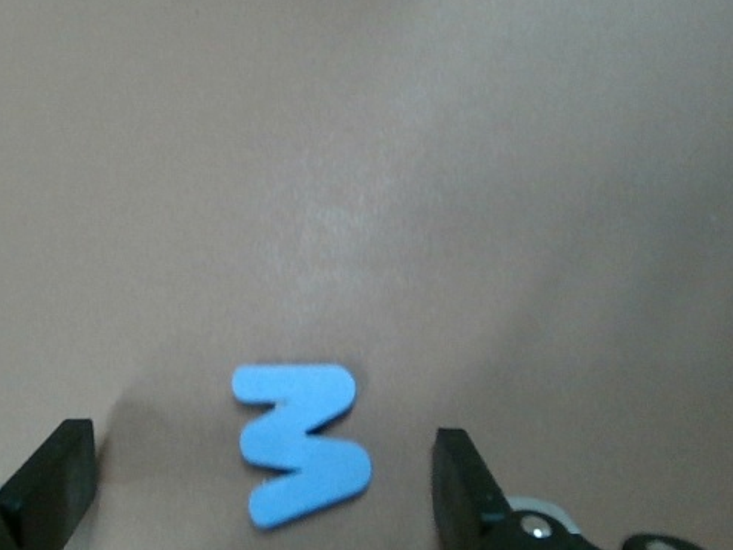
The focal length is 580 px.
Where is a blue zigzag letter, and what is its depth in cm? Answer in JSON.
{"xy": [330, 470], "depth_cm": 14.0}
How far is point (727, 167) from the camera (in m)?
0.17
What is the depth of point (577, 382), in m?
0.15
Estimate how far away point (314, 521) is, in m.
0.14
